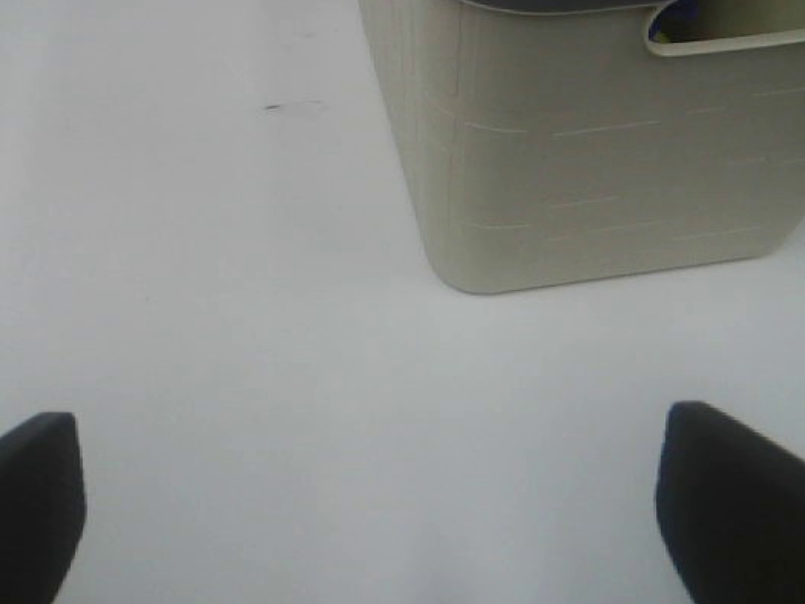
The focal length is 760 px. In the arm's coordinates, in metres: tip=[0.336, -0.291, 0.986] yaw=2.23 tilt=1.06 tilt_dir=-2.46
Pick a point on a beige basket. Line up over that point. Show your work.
Beige basket: at (597, 137)
Spot straight below the gripper: below the picture
Gap right in the picture ≈ 0.103 m
Gap up in the picture ≈ 0.210 m
Picture right, in the arm's axes = (cos(yaw), sin(yaw)) = (cos(2.23), sin(2.23)) = (-0.612, 0.790)
Picture up, in the arm's axes = (-sin(yaw), cos(yaw)) = (-0.790, -0.612)
Move = gap right · picture right + gap up · picture up = 0.103 · (-0.612, 0.790) + 0.210 · (-0.790, -0.612) = (-0.229, -0.047) m
Goal = tip + move = (0.336, -0.291) + (-0.229, -0.047) = (0.107, -0.338) m
Distance to move = √((-0.229)² + (-0.047)²) = 0.234 m
Already lined up (within 0.02 m)? 0.234 ≥ 0.02, so no
